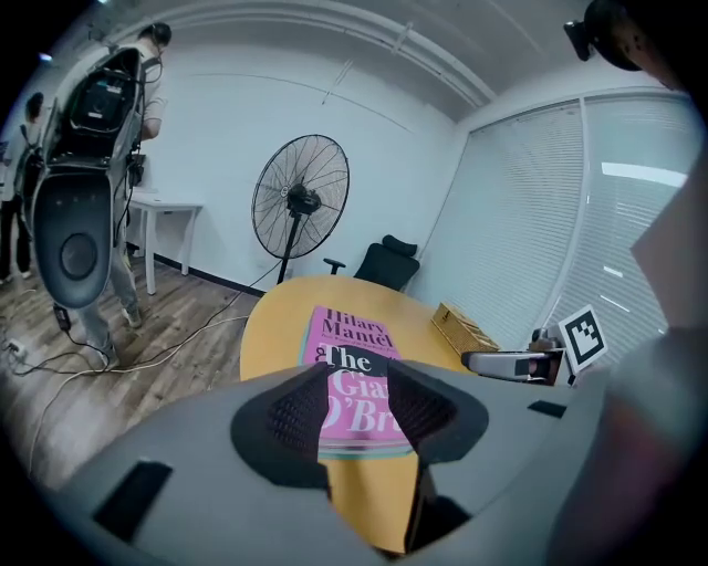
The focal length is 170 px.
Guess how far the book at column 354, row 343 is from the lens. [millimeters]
261 mm
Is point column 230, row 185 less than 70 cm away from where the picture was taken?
nope
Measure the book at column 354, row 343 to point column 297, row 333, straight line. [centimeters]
12.9 cm
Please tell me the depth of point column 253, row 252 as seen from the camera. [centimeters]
143.5 cm
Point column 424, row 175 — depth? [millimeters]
1323 mm
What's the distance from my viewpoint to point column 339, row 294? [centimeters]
58.7 cm
